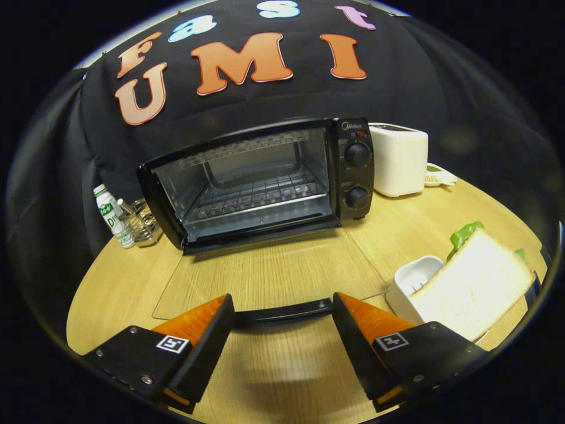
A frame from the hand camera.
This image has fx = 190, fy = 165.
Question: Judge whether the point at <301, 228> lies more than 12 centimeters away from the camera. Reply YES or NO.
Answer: YES

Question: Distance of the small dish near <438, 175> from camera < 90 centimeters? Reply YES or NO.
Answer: YES

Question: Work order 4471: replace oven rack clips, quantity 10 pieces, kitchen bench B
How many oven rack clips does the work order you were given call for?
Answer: 10 pieces

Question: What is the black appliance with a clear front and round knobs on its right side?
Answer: It is a toaster oven.

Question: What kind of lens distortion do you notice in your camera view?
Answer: Strong fisheye distortion

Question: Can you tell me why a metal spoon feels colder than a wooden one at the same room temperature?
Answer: Metal conducts heat away from your hand faster than wood does.

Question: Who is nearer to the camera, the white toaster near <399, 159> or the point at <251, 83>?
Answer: The white toaster near <399, 159> is nearer the lens.

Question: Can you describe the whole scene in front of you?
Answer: A black toaster oven sits on a light wooden table, with a white appliance beside it and a slice of bread near a white dish on the right. A bottle stands on the left, and colorful letters hang on a dark cloth backdrop. My two gripper fingers, with orange inner surfaces, reach in from the bottom.

